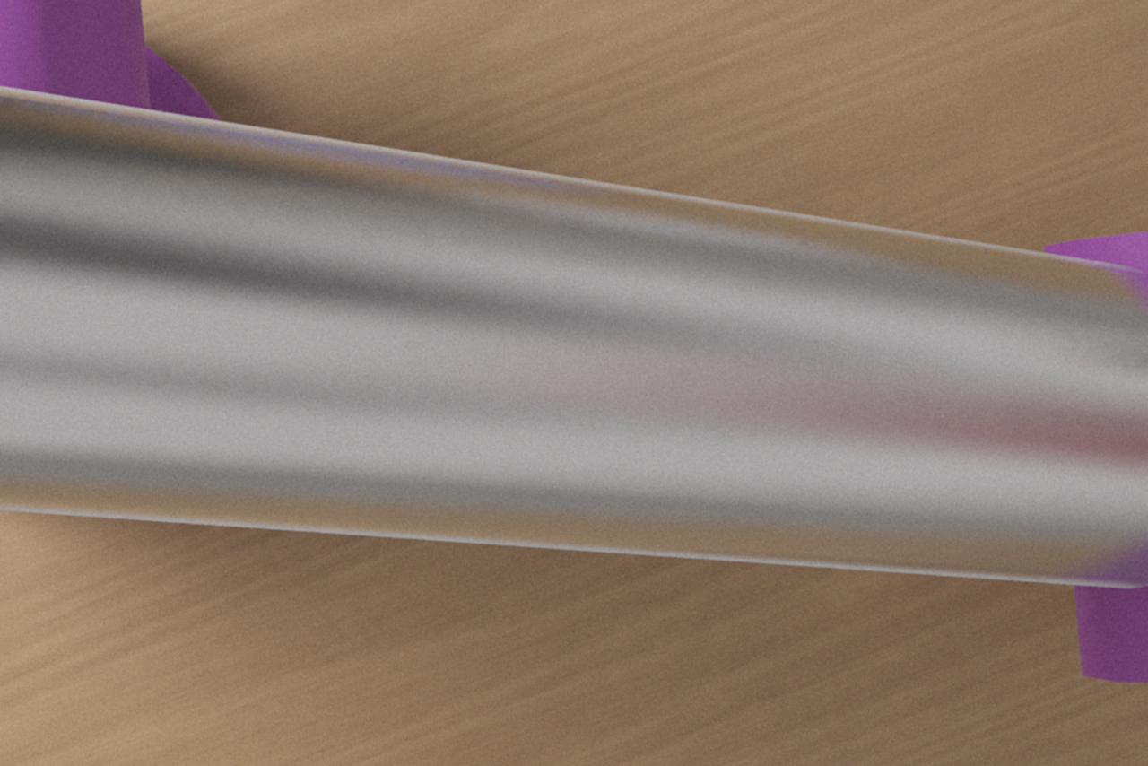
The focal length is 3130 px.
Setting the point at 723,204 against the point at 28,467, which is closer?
the point at 28,467

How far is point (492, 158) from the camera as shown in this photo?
800 millimetres

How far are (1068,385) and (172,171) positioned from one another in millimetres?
201

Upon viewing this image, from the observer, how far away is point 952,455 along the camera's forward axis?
0.602 meters

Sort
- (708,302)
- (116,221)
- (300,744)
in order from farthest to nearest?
(300,744), (708,302), (116,221)

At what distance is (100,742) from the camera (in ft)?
2.625

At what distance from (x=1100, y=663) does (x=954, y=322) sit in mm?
124

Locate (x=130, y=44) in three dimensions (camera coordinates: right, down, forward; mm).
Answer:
(-99, -76, 699)

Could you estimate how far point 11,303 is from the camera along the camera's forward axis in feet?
1.571

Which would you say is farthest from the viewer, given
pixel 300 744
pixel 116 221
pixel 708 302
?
pixel 300 744

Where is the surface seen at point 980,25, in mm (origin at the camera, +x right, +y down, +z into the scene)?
(104, -91, 800)

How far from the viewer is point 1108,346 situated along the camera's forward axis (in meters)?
0.629

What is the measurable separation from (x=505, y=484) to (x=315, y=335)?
5.3cm

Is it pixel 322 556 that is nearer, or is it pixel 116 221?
pixel 116 221

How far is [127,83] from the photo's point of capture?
69.6 centimetres

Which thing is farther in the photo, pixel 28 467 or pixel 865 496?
pixel 865 496

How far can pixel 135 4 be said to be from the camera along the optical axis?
2.312ft

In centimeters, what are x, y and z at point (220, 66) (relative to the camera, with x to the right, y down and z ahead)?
(-9.0, -8.1, 80.0)

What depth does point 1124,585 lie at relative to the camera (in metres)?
0.674

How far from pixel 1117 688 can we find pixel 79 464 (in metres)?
0.376

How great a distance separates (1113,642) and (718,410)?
16.0 cm

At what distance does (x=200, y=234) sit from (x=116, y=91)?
0.196 meters

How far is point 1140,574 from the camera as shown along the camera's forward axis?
0.660m
